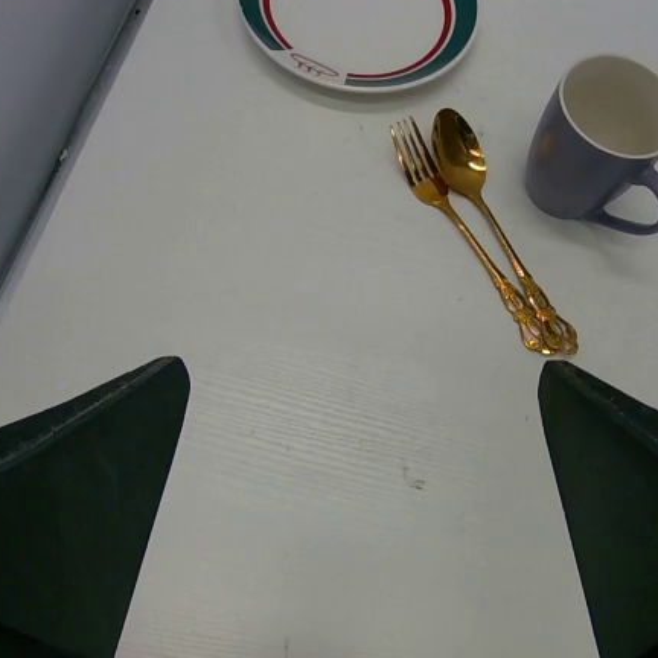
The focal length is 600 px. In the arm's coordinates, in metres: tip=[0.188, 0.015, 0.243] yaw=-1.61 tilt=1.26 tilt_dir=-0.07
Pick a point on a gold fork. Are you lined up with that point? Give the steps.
Gold fork: at (430, 188)
Going straight down, the gripper lands at: (331, 470)
Error right in the picture ≈ 0.064 m
Error up in the picture ≈ 0.204 m
Picture right, in the arm's axes = (cos(yaw), sin(yaw)) = (cos(-1.61), sin(-1.61)) = (-0.039, -0.999)
Picture up, in the arm's axes = (-sin(yaw), cos(yaw)) = (0.999, -0.039)
Move = error right · picture right + error up · picture up = 0.064 · (-0.039, -0.999) + 0.204 · (0.999, -0.039) = (0.201, -0.072) m
New position = tip + move = (0.188, 0.015) + (0.201, -0.072) = (0.389, -0.057) m
Length of the move = √(0.201² + (-0.072)²) = 0.214 m
Lined up (within 0.02 m)? 0.214 ≥ 0.02, so no
